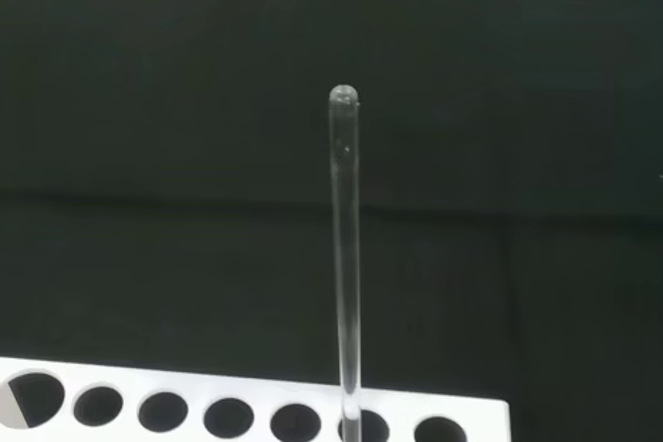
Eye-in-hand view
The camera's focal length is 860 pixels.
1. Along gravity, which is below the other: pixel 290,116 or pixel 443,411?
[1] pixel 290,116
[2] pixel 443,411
[1]
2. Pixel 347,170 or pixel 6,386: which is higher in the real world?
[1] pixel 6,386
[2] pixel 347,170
[2]
